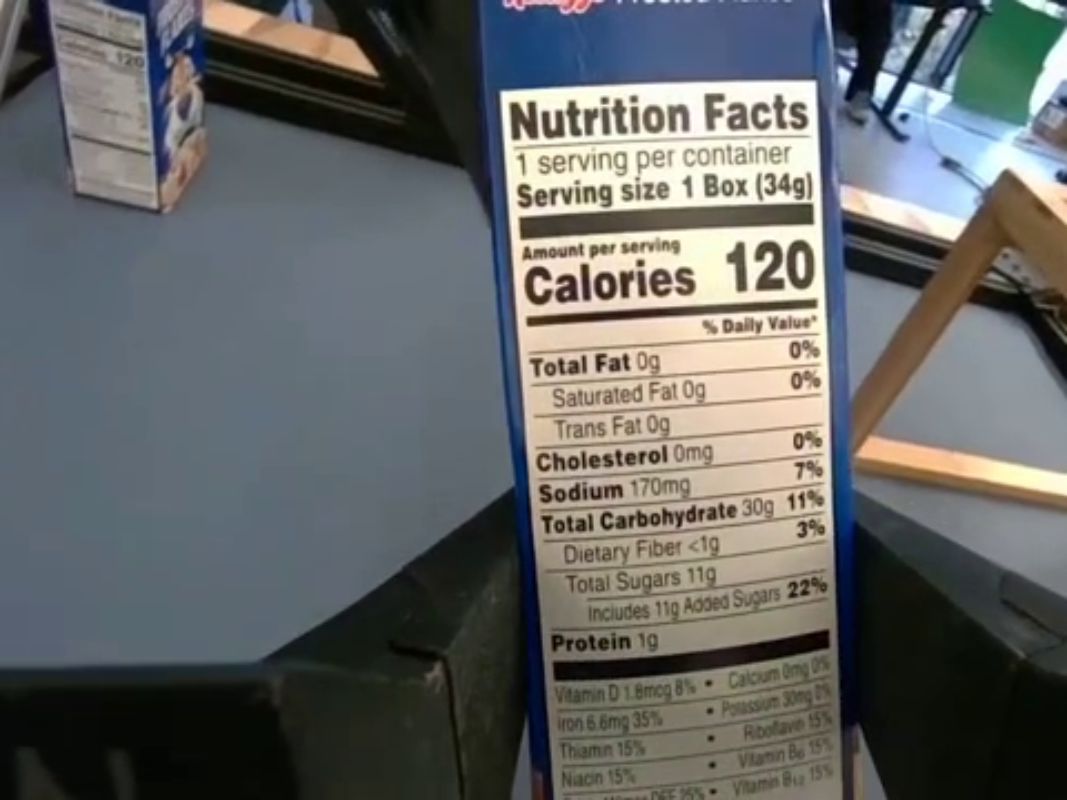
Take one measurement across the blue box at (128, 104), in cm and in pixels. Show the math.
Actual size ≈ 6.5 cm
Edges: (63, 106), (203, 102)
Size in pixels = sqrt((203 - 63)^2 + (106 - 102)^2) = 140 px
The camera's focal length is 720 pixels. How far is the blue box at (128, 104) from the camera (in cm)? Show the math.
Distance from the camera = focal length * actual size / size in pixels = 720 * 6.5 / 140 = 33.4 cm
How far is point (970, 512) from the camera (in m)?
0.39
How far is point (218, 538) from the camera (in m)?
0.25
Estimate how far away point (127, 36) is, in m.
0.30
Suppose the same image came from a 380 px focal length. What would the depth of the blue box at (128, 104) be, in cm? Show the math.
Distance from the camera = focal length * actual size / size in pixels = 380 * 6.5 / 140 = 17.6 cm
